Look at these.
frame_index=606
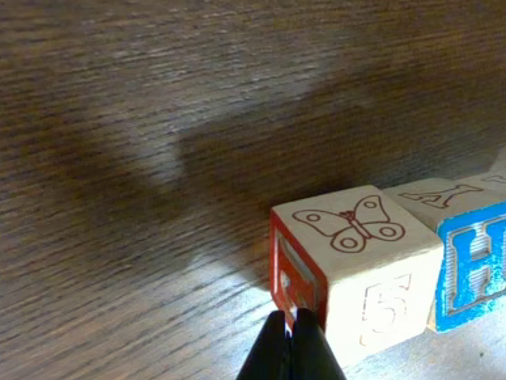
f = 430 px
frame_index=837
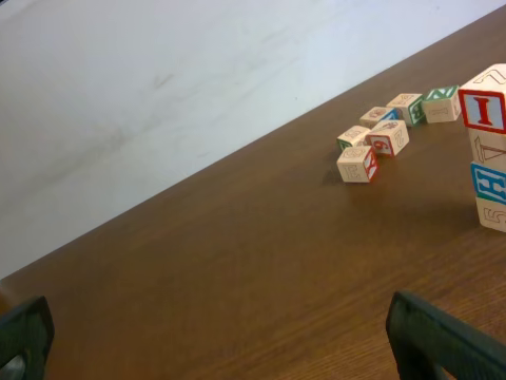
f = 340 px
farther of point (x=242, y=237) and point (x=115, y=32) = point (x=115, y=32)
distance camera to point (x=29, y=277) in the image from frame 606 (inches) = 3
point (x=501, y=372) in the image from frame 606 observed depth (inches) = 11
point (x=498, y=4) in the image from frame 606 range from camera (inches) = 5
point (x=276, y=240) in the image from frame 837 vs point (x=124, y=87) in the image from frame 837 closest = point (x=276, y=240) in the image from frame 837
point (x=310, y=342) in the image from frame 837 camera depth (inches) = 11
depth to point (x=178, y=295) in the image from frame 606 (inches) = 4
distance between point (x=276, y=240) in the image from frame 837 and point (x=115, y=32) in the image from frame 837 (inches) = 15
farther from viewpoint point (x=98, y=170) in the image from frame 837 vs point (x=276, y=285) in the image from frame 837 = point (x=98, y=170) in the image from frame 837
